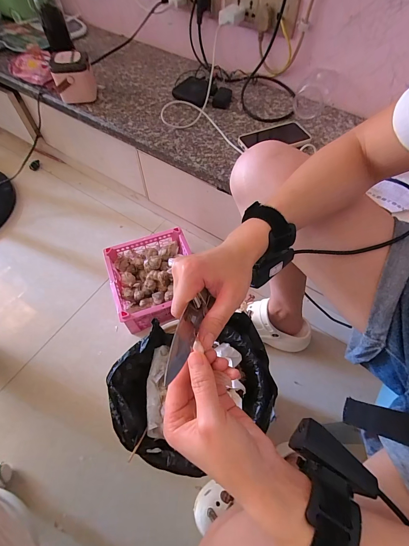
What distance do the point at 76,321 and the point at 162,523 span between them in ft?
1.640

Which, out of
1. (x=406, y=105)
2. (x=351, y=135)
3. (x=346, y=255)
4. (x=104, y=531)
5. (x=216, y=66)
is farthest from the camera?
(x=216, y=66)

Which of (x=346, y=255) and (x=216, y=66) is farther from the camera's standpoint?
(x=216, y=66)

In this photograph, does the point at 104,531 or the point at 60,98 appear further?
the point at 60,98

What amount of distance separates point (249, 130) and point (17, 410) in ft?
2.886

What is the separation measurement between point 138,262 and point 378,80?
0.750 meters

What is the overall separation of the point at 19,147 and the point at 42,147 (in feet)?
0.527

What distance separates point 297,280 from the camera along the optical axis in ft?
1.915

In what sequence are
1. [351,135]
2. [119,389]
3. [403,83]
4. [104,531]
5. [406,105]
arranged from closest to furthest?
1. [406,105]
2. [351,135]
3. [119,389]
4. [104,531]
5. [403,83]

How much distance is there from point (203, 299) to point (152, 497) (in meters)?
0.524

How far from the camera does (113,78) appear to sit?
0.809 m

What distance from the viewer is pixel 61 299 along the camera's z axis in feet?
2.580

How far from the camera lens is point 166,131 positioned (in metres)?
0.677

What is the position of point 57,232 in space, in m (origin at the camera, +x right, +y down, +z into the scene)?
(-0.489, -0.134, 0.906)

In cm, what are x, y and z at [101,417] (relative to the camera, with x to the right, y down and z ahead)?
(-23.4, 32.6, 61.8)

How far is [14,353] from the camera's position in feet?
2.341

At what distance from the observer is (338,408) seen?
0.642 metres

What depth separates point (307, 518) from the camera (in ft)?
0.627

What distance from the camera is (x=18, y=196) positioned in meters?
0.989

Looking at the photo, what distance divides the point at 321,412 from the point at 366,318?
0.381 metres

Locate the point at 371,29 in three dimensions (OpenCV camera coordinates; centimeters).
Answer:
(37.2, -54.3, 60.9)

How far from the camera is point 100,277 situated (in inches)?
32.11

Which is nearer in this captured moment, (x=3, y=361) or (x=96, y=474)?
(x=96, y=474)
